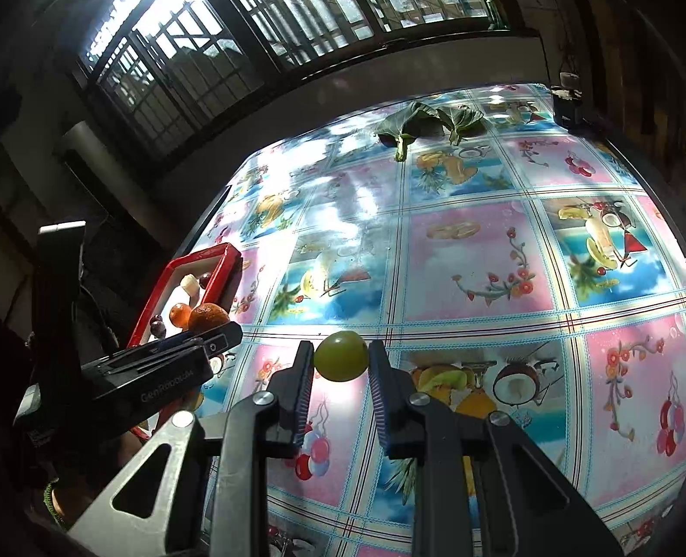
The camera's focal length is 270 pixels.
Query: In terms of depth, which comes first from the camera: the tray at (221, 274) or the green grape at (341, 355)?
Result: Should be the green grape.
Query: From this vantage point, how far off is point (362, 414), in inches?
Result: 7 in from the camera.
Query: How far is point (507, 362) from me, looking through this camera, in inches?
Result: It's about 6 in away.
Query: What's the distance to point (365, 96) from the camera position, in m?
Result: 1.06 m, roughly.
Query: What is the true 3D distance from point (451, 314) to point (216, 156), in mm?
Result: Around 1720 mm.
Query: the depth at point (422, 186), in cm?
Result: Its depth is about 30 cm.
